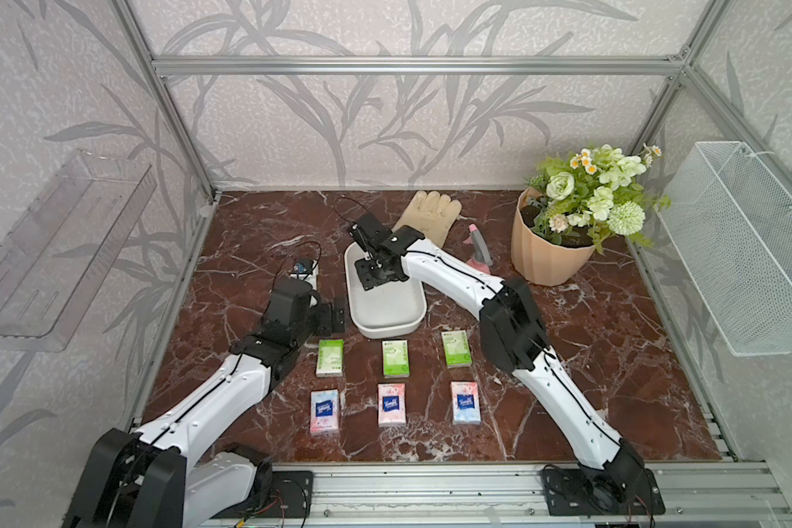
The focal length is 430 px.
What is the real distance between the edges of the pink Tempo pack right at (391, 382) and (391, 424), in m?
0.076
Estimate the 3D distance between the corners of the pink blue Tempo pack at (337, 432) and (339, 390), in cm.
7.5
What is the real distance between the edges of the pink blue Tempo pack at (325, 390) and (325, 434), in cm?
7.7
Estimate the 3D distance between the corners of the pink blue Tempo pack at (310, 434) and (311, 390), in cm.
7.8
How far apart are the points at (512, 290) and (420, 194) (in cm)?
60.6
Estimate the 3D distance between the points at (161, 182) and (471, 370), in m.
0.847
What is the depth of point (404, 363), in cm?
88.1
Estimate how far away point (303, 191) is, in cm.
123.4
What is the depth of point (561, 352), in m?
0.921
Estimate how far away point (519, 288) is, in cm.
64.4
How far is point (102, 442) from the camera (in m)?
0.426
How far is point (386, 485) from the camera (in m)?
0.771
